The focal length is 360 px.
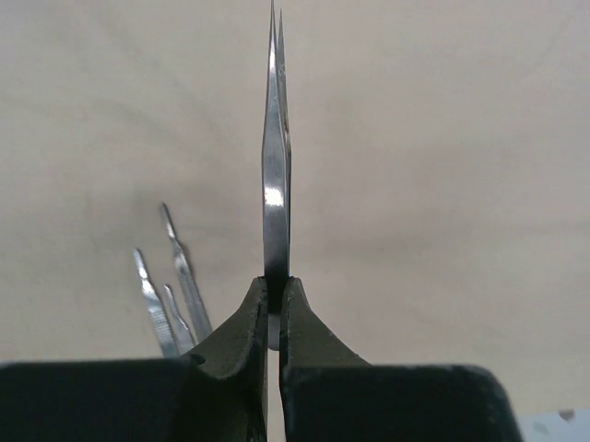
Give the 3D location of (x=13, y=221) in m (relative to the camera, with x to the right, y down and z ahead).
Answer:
(-0.171, -0.002, 0.211)

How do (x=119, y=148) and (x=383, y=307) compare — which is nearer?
(x=119, y=148)

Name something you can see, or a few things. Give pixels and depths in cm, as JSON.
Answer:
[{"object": "cloth", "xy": [442, 183], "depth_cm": 22.2}]

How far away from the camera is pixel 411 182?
0.22m

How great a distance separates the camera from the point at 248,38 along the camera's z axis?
19.9 centimetres

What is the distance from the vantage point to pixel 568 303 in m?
0.24

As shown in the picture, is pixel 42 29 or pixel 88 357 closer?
pixel 42 29

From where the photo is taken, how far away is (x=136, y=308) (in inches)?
8.91

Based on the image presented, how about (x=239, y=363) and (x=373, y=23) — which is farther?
(x=373, y=23)

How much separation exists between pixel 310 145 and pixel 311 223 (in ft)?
0.15

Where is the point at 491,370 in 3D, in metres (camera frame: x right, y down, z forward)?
(0.135, 0.104, 0.252)

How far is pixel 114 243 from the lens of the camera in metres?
0.22

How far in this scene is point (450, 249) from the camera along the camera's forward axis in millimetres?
231

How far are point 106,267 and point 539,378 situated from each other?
30.7 centimetres

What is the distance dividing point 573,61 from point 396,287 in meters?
0.17

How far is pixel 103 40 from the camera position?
7.67 inches

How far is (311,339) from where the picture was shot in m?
0.08

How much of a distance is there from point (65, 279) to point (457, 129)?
0.845ft
